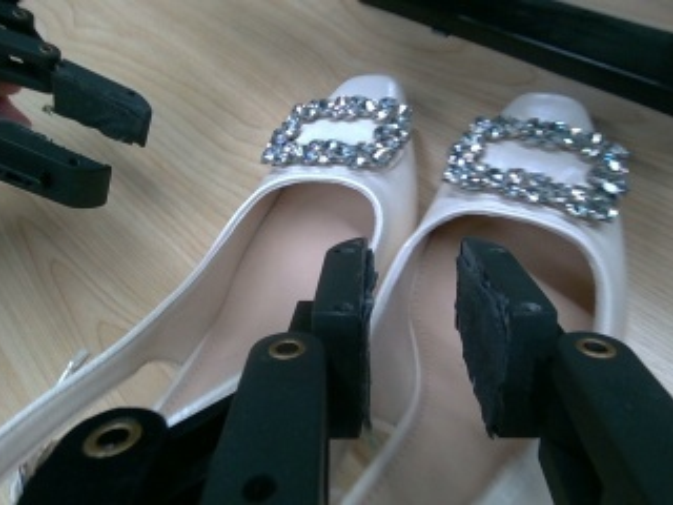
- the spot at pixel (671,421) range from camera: 52 mm.
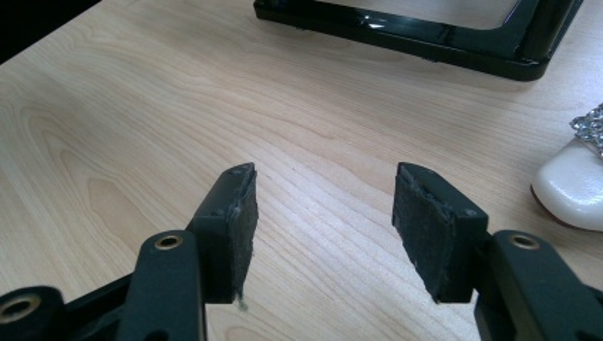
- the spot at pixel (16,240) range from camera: 226 mm.
